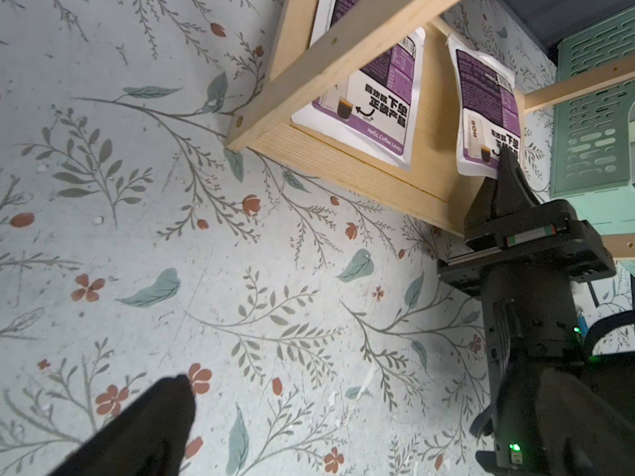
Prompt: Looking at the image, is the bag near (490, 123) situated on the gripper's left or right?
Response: right

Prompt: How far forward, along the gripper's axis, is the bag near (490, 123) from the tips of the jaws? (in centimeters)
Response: 23.6

